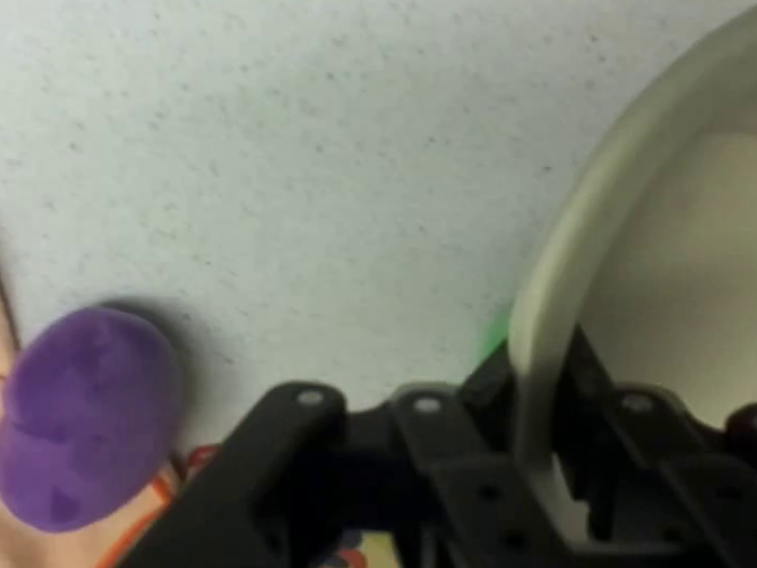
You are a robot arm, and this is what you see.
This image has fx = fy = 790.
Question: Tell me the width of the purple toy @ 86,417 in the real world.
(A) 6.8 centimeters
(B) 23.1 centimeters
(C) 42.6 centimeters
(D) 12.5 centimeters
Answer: A

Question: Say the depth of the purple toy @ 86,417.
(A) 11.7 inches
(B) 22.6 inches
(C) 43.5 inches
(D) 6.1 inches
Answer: A

